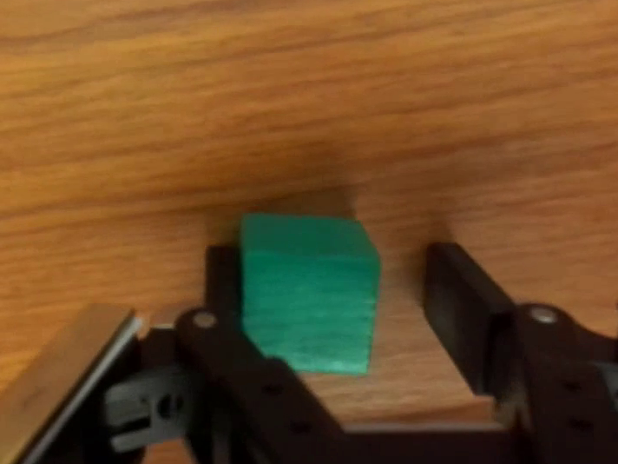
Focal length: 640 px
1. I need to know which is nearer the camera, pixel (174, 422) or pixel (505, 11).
pixel (174, 422)
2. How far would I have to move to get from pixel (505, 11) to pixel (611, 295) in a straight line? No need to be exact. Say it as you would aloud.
eight centimetres
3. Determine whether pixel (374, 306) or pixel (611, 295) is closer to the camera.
pixel (374, 306)
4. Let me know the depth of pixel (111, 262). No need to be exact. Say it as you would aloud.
sixteen centimetres
